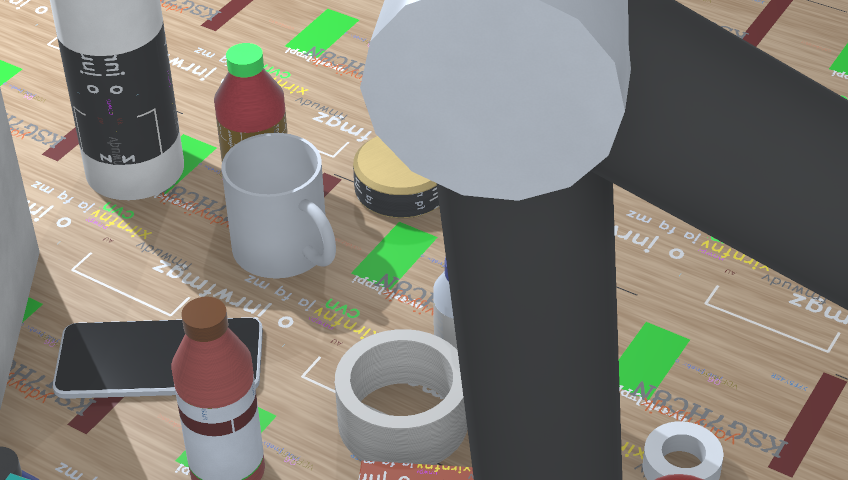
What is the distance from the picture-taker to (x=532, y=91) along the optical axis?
65.2 cm

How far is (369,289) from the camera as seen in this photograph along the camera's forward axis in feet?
4.361

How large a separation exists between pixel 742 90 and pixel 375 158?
0.735 meters

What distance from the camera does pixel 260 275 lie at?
134.1 centimetres

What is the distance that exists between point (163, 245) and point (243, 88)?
15.5 cm

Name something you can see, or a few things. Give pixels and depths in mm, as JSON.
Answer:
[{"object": "bottle", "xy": [216, 396], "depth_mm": 1099}]

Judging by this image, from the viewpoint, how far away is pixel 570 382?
79.8 cm

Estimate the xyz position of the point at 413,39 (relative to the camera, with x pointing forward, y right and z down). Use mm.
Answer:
(645, -4, -80)

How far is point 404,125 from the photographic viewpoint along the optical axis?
26.60 inches

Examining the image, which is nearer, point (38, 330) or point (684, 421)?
point (684, 421)

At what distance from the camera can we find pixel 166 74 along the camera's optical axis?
53.81 inches

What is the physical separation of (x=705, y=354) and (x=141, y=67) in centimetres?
51.3

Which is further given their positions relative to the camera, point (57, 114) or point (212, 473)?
point (57, 114)

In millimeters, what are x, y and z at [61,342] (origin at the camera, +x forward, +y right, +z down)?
(1279, -286, 81)

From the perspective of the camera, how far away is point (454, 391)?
3.872ft

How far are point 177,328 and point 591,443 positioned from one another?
53.5cm

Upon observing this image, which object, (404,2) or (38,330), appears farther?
(38,330)

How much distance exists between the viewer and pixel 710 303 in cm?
131.1
